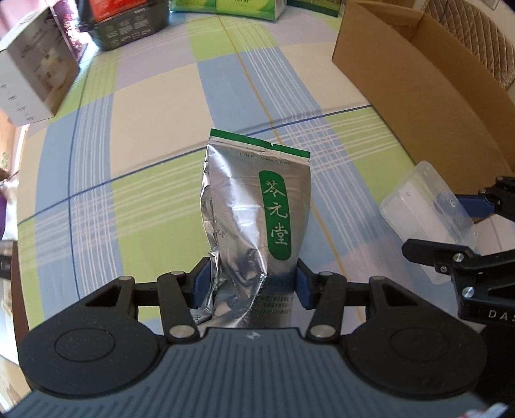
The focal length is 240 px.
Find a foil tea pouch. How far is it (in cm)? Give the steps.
Location: (256, 185)
Edge pixels: (205, 228), (305, 228)
Apparent size = 305 − 205 = 100 px
Physical size ≈ 6.1 cm
Distance from the camera = focal length × physical size / apparent size = 240 × 6.1 / 100 = 14.6 cm
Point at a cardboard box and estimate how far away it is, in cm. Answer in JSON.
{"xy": [437, 97], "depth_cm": 19.0}
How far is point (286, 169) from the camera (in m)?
0.16
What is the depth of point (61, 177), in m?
0.26
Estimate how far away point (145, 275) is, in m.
0.22
